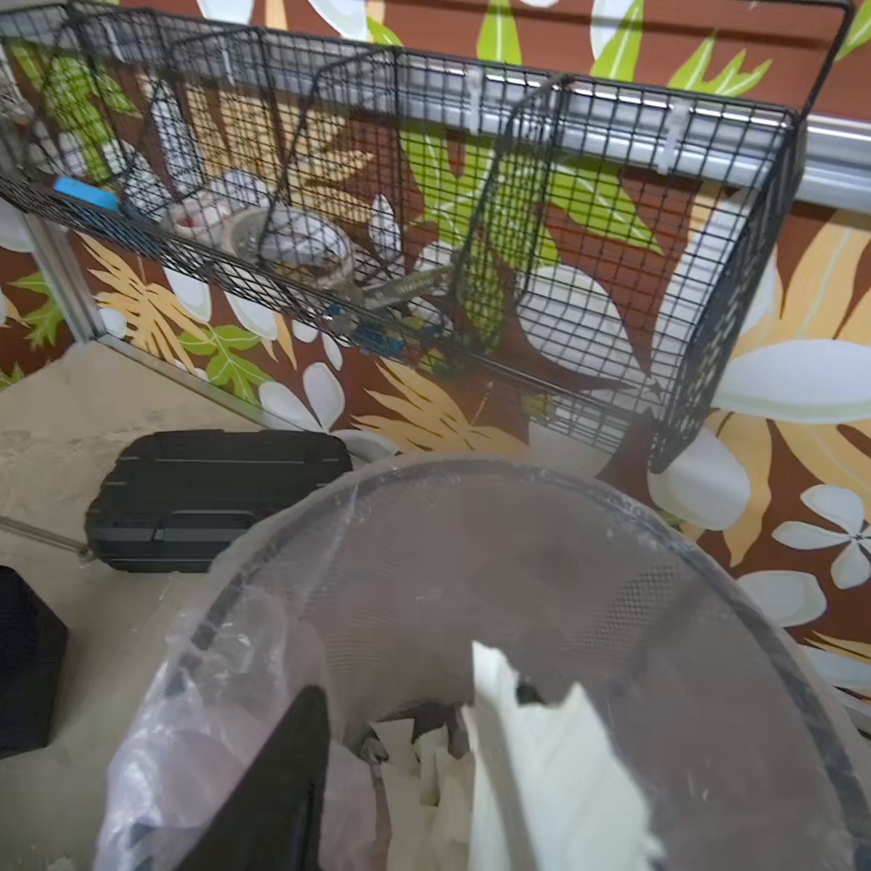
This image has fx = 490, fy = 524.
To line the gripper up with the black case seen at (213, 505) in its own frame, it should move 20.1 centimetres to the left and 18.3 centimetres down.
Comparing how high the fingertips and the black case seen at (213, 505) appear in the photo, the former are lower.
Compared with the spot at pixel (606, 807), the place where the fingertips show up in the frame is higher.
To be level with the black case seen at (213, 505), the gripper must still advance 33.3 centimetres.
